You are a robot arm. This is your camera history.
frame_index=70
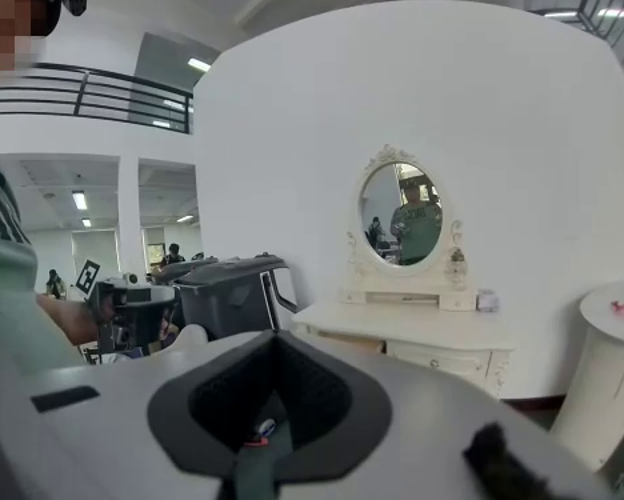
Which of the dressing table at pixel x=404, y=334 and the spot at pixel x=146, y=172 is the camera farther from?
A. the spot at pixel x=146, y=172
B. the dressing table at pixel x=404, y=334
A.
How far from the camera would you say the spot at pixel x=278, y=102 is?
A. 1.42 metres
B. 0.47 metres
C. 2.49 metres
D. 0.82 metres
A.
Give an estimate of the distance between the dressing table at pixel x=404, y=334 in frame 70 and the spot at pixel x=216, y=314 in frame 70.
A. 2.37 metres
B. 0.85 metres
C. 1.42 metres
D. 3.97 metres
B.
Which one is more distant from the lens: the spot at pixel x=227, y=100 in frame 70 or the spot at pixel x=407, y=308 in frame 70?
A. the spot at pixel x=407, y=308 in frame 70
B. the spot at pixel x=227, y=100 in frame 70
B.
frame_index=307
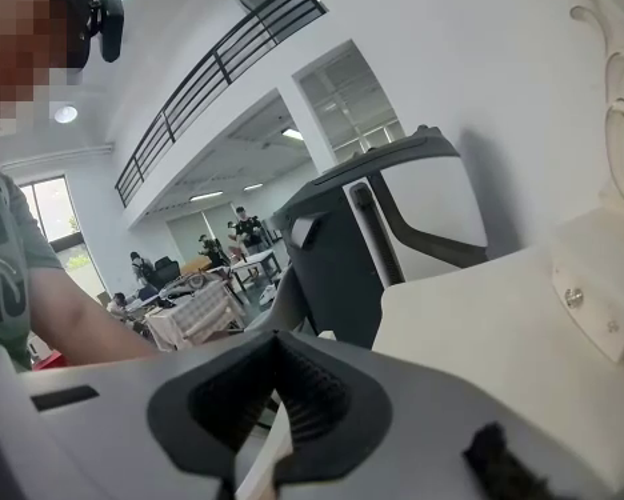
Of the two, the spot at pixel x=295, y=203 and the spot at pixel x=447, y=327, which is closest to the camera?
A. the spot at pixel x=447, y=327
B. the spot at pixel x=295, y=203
A.
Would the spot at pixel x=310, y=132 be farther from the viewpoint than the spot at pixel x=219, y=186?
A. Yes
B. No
B.
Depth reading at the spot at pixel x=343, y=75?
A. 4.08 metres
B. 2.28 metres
B.
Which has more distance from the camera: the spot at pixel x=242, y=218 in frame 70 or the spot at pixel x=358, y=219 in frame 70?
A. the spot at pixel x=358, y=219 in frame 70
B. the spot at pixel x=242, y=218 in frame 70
B.
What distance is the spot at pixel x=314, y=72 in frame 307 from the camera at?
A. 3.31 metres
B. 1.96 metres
B.
